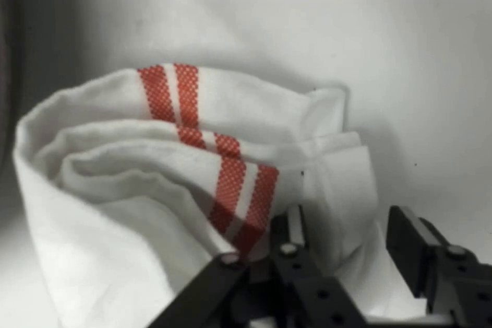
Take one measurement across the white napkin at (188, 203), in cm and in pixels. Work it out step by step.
Actual size ~ 13.9 cm
Endpoints: (33, 238), (370, 162)
Apparent size = sqrt((370 - 33)**2 + (238 - 162)**2) = 345 px
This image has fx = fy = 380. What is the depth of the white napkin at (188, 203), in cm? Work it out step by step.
Depth = focal length * actual size / apparent size = 380 * 13.9 / 345 = 15.3 cm
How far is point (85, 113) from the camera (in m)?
0.151
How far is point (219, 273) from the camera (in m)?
0.113
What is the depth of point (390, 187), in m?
0.193
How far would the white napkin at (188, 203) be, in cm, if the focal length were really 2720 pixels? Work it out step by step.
Depth = focal length * actual size / apparent size = 2720 * 13.9 / 345 = 109.6 cm
